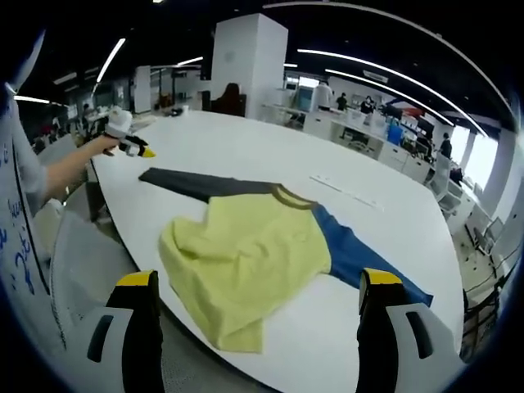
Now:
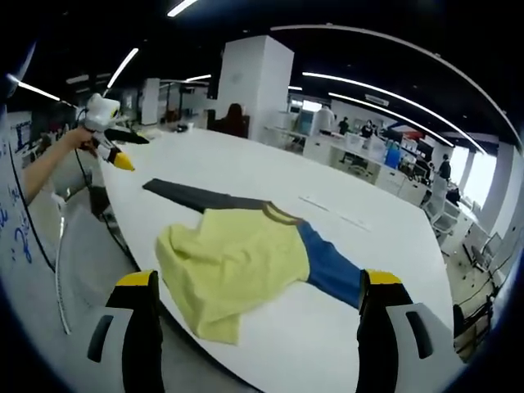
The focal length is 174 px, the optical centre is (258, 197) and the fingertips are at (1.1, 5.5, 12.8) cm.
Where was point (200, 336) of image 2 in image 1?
[220, 349]
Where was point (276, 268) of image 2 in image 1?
[296, 260]
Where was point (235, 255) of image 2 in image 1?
[249, 250]
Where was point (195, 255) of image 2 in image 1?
[204, 254]
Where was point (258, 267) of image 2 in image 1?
[276, 262]
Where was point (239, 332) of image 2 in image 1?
[262, 338]
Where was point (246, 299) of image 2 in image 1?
[267, 301]
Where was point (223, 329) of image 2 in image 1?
[246, 338]
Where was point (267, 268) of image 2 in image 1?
[286, 262]
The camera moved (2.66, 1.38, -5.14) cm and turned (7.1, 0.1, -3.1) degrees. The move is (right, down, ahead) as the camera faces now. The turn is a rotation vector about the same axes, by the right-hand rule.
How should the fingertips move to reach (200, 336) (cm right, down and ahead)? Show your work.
In image 1: (220, 349)
Lens distortion: too large to triangulate
Depth by eye: about 19.6 cm
Right of the camera: about -9.3 cm
Down from the camera: about 22.1 cm
From the fingertips = (right, down, depth) - fingertips = (-9.3, 22.1, 19.6) - (1.1, 5.5, 12.8) = (-10.4, 16.6, 6.8) cm
Between the fingers? no
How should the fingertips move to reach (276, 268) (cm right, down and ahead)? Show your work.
In image 1: (296, 260)
Lens distortion: small
Without the rotation = (296, 260) rotated by (-7.1, -0.1, 3.1) degrees = (294, 288)
Parallax in y = 288 - 268 = 20 px
Pixels from centre = 288 - 197 = 91 px
Depth = (focal length * move down - pixels from centre * move ahead) / parallax = (174 * 1.38 - 91 * (-5.14)) / 20 = (240.12 - (-467.74)) / 20 = 707.86 / 20 = 35.4 cm
Right of the camera: about 3.8 cm
Down from the camera: about 15.4 cm
From the fingertips = (right, down, depth) - fingertips = (3.8, 15.4, 35.4) - (1.1, 5.5, 12.8) = (2.7, 9.9, 22.6) cm
Between the fingers? no
